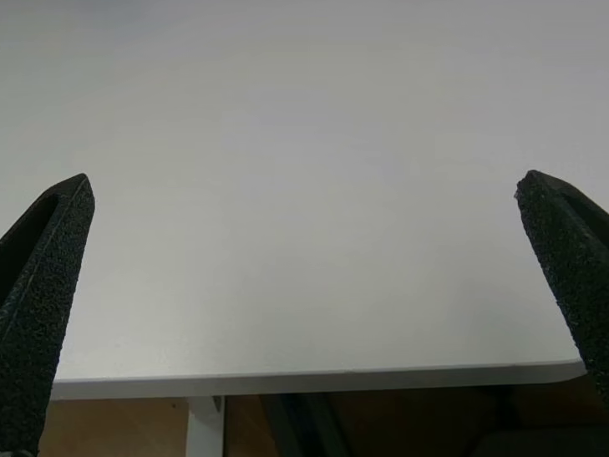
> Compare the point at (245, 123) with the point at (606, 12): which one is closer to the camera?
Looking at the point at (245, 123) and the point at (606, 12), the camera sits closer to the point at (245, 123).
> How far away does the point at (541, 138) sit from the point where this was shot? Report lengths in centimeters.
Along the camera's viewing axis, the point at (541, 138) is 32.0cm out.
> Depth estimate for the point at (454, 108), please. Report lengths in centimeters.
Looking through the camera, the point at (454, 108) is about 34.0cm away.
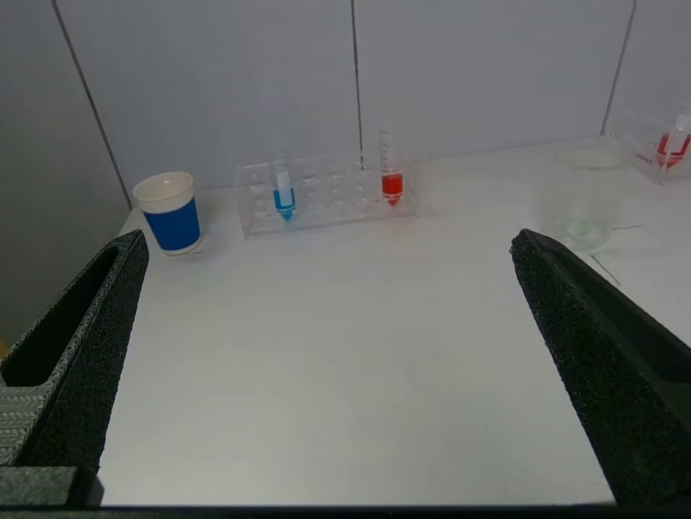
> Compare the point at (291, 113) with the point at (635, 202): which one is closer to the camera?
Looking at the point at (291, 113) and the point at (635, 202), the camera sits closer to the point at (635, 202).
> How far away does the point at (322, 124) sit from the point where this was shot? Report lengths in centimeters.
Along the camera's viewing axis, the point at (322, 124) is 73.5cm out.
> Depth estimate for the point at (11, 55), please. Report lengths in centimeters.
Looking through the camera, the point at (11, 55) is about 62.2cm away.
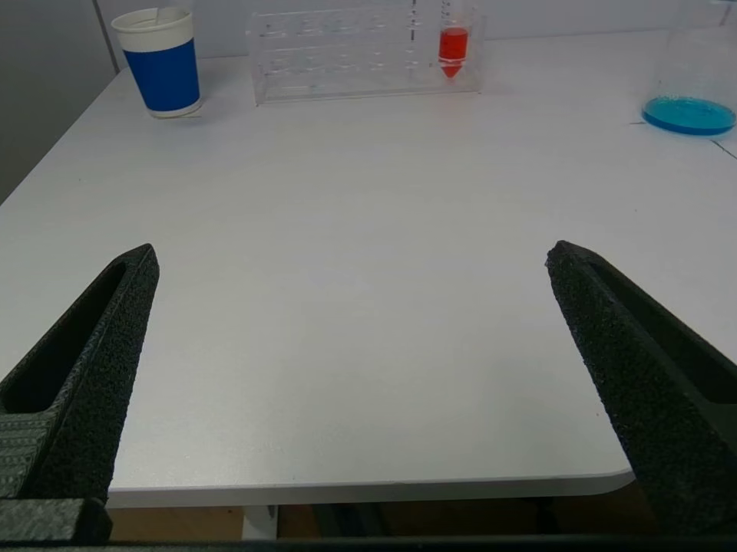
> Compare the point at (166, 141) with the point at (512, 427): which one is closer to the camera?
Looking at the point at (166, 141) and the point at (512, 427), the camera sits closer to the point at (512, 427).
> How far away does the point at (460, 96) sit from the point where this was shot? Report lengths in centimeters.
Along the camera's viewing axis, the point at (460, 96) is 52.6cm out.
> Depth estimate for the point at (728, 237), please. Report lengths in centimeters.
Looking through the camera, the point at (728, 237) is about 34.4cm away.
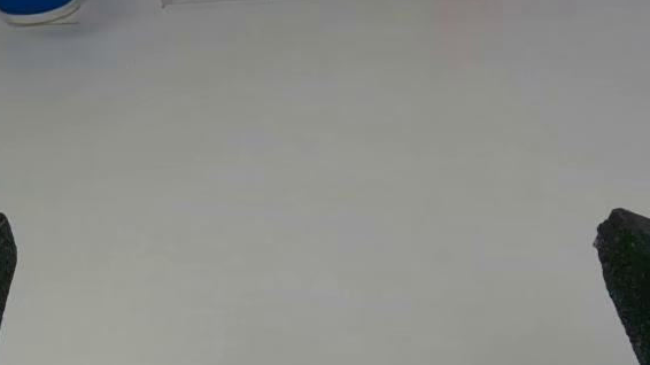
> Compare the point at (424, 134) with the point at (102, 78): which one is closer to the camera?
Looking at the point at (424, 134) and the point at (102, 78), the camera sits closer to the point at (424, 134).
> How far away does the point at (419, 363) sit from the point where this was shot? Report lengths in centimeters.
Along the camera's viewing axis, the point at (419, 363) is 27.2cm out.
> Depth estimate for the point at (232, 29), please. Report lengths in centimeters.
Looking through the camera, the point at (232, 29) is about 50.9cm away.
